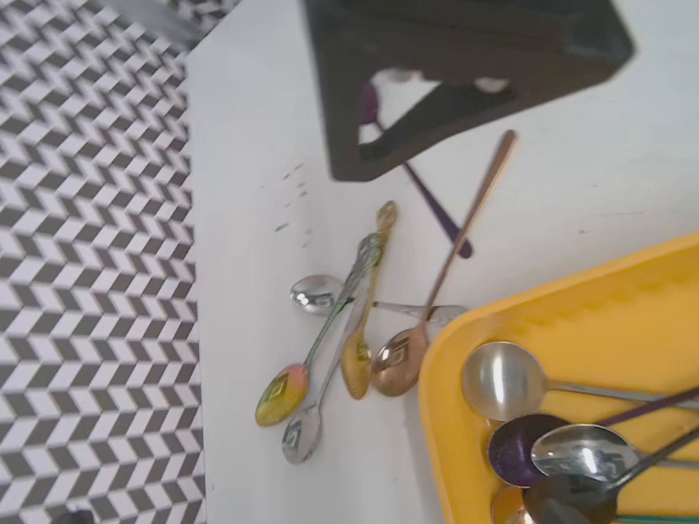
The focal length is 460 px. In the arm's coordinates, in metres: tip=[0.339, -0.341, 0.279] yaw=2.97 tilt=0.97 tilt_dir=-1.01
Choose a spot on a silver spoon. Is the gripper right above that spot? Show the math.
Silver spoon: at (581, 447)
Spot straight below the gripper: (594, 405)
Offset right in the picture ≈ -0.005 m
Offset up in the picture ≈ -0.020 m
Picture right, in the arm's axes = (cos(yaw), sin(yaw)) = (cos(2.97), sin(2.97)) = (-0.985, 0.171)
Picture up, in the arm's axes = (-sin(yaw), cos(yaw)) = (-0.171, -0.985)
Move = offset right × picture right + offset up × picture up = -0.005 × (-0.985, 0.171) + (-0.020) × (-0.171, -0.985) = (0.008, 0.019) m
Goal = tip + move = (0.339, -0.341) + (0.008, 0.019) = (0.347, -0.322) m
Distance to move = √(0.008² + 0.019²) = 0.021 m
Lined up (within 0.02 m)? 0.021 ≥ 0.02, so no
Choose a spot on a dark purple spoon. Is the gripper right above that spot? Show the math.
Dark purple spoon: at (443, 214)
Spot straight below the gripper: (594, 405)
Offset right in the picture ≈ -0.087 m
Offset up in the picture ≈ 0.128 m
Picture right, in the arm's axes = (cos(yaw), sin(yaw)) = (cos(2.97), sin(2.97)) = (-0.985, 0.171)
Picture up, in the arm's axes = (-sin(yaw), cos(yaw)) = (-0.171, -0.985)
Move = offset right × picture right + offset up × picture up = -0.087 × (-0.985, 0.171) + 0.128 × (-0.171, -0.985) = (0.064, -0.141) m
Goal = tip + move = (0.339, -0.341) + (0.064, -0.141) = (0.403, -0.482) m
Distance to move = √(0.064² + (-0.141)²) = 0.155 m
Lined up (within 0.02 m)? 0.155 ≥ 0.02, so no
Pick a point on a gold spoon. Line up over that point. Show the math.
Gold spoon: at (397, 363)
Spot straight below the gripper: (594, 405)
Offset right in the picture ≈ -0.130 m
Offset up in the picture ≈ 0.020 m
Picture right, in the arm's axes = (cos(yaw), sin(yaw)) = (cos(2.97), sin(2.97)) = (-0.985, 0.171)
Picture up, in the arm's axes = (-sin(yaw), cos(yaw)) = (-0.171, -0.985)
Move = offset right × picture right + offset up × picture up = -0.130 × (-0.985, 0.171) + 0.020 × (-0.171, -0.985) = (0.125, -0.042) m
Goal = tip + move = (0.339, -0.341) + (0.125, -0.042) = (0.464, -0.383) m
Distance to move = √(0.125² + (-0.042)²) = 0.132 m
Lined up before moving (within 0.02 m)? 0.132 ≥ 0.02, so no
